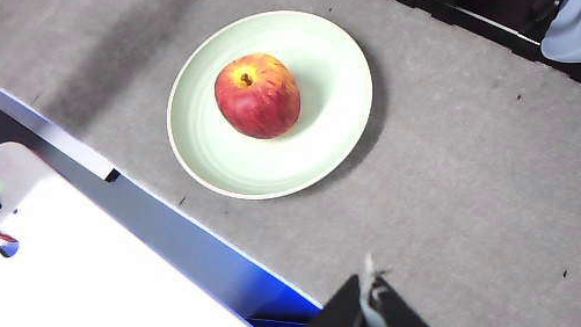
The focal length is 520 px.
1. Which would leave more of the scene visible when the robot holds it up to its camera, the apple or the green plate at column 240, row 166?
the apple
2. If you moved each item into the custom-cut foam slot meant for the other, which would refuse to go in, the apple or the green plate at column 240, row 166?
the green plate
